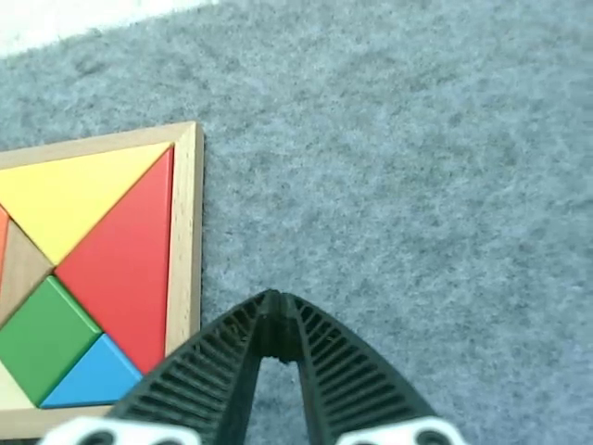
I'd like the distance from the camera to the spot at pixel (166,297).
Roughly 0.157 m

Along the viewing direction, how far away is the spot at pixel (102,100)?
Roughly 0.202 m

please estimate depth for the spot at pixel (121,198)
Roughly 0.173 m

Please give distance of the spot at pixel (441,160) from the spot at pixel (102,100).
Roughly 0.160 m

I want to know how far the spot at pixel (218,113) is from the spot at pixel (121,198).
Roughly 0.056 m

is the spot at pixel (135,400) behind the spot at pixel (331,302) depth-wise
True or false?
False

